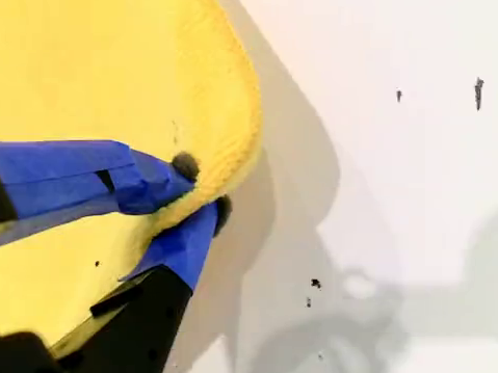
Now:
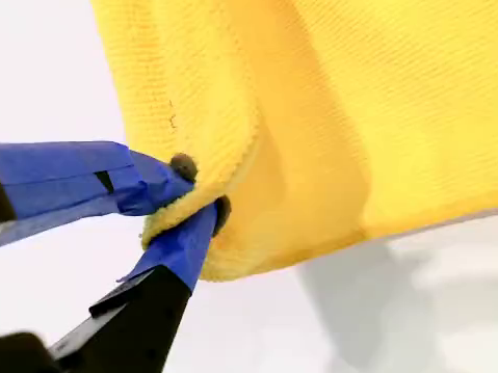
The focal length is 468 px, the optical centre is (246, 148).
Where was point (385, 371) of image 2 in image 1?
out of view
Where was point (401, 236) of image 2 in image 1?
out of view
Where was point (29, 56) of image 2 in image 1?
out of view
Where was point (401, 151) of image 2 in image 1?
out of view
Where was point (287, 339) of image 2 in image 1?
out of view
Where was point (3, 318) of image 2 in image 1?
out of view
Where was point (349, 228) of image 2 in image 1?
out of view
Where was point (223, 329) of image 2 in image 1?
out of view
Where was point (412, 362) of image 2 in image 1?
out of view
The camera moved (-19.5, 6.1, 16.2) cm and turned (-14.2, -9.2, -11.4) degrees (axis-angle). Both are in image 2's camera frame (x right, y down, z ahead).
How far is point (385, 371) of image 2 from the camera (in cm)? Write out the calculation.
In image 1: out of view, so can't triangulate
Estimated depth: about 19.3 cm
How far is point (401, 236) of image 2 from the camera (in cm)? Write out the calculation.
In image 1: out of view, so can't triangulate
Estimated depth: about 18.1 cm
